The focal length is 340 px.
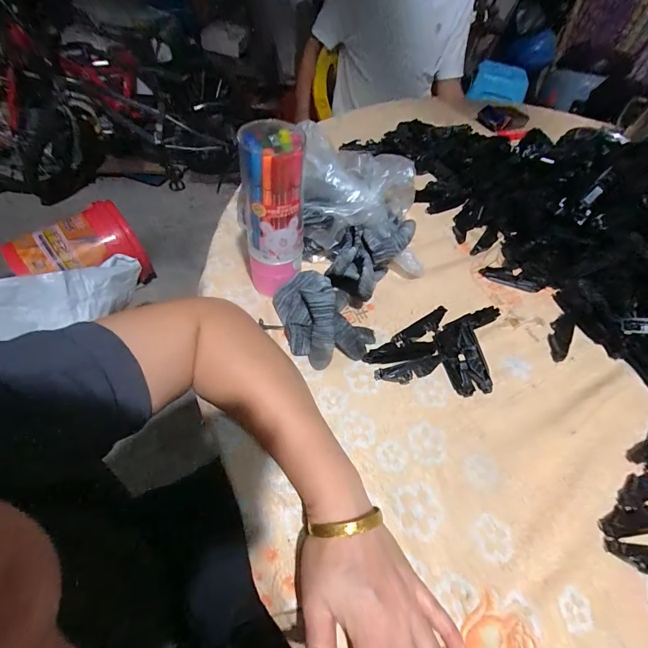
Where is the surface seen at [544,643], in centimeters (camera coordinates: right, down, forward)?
(16.2, 23.4, 25.1)

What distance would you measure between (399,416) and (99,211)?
115.3cm

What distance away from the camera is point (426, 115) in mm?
735

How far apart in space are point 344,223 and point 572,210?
0.328m

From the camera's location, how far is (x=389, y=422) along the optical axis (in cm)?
33.6

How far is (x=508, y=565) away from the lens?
0.910 feet

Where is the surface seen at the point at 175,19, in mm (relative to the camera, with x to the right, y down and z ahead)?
(-617, -1264, 1420)

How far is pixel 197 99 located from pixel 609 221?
138.8 centimetres

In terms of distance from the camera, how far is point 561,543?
290mm

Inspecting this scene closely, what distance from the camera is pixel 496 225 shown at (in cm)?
51.5

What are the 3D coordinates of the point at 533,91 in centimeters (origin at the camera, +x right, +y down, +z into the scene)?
(122.5, -135.9, 200.4)

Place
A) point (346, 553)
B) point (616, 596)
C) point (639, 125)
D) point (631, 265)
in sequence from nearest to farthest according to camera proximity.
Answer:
point (346, 553), point (616, 596), point (631, 265), point (639, 125)

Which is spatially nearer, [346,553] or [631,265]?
[346,553]

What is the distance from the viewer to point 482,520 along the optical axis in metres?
0.294

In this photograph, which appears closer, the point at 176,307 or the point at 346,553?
the point at 346,553

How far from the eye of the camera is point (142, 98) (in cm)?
125.7

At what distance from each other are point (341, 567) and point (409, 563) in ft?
0.229

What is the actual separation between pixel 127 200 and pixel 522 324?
1.566 meters

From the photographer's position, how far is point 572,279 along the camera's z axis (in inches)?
17.70

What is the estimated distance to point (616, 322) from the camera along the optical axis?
421 millimetres

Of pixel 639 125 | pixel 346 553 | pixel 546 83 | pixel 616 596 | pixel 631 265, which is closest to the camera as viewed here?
pixel 346 553

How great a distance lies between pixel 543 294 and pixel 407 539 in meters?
0.355

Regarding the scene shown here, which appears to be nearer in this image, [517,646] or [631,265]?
[517,646]
